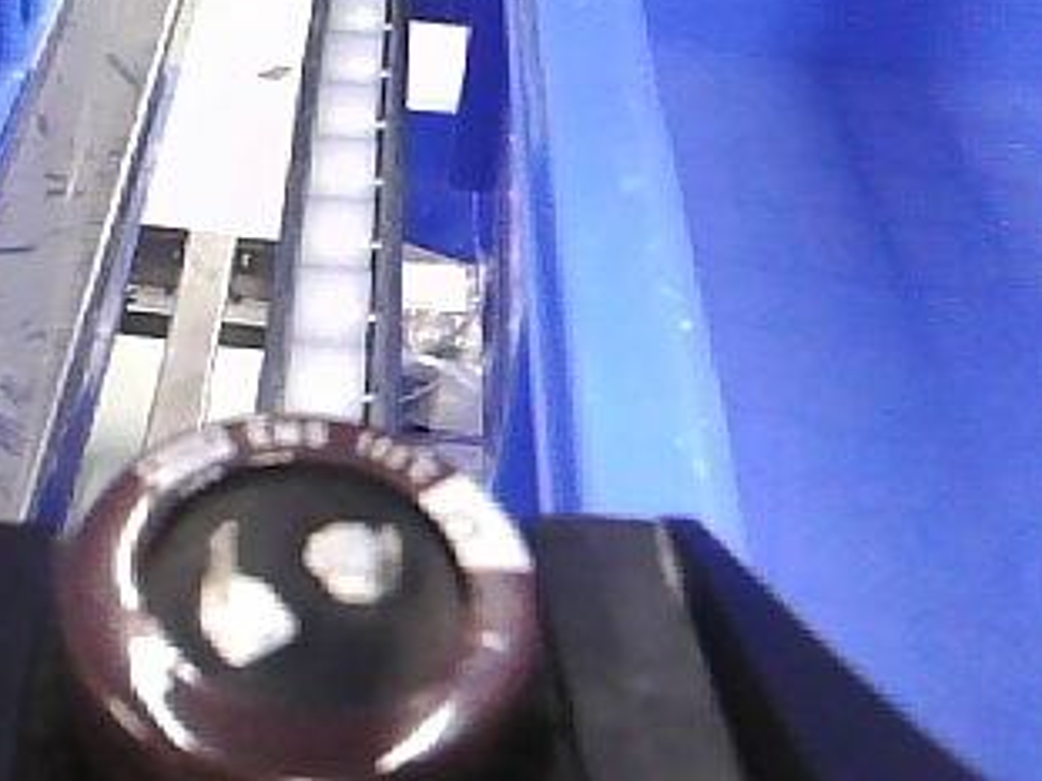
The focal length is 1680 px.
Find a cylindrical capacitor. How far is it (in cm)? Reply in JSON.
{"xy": [296, 598], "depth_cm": 9.5}
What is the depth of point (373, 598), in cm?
9.5
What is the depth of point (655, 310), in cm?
18.4
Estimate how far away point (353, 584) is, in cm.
9.6
